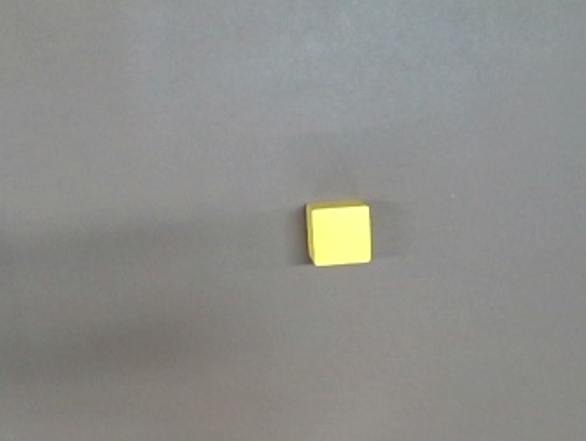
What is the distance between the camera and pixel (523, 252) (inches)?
25.5
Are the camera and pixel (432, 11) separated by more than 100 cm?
No
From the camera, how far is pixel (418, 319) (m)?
0.651
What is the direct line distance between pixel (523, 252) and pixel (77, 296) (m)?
0.420
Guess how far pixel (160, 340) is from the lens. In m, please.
0.636
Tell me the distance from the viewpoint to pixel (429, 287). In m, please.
0.647
